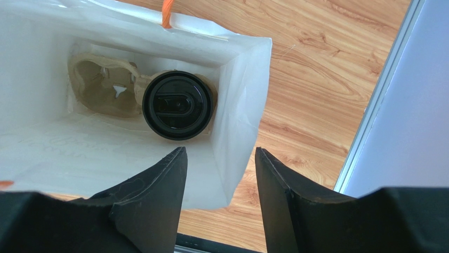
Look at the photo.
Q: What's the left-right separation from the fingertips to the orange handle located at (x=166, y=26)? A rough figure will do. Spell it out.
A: left thirty-three millimetres
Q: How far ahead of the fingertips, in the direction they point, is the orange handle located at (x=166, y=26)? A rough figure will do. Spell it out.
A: fifty-one millimetres
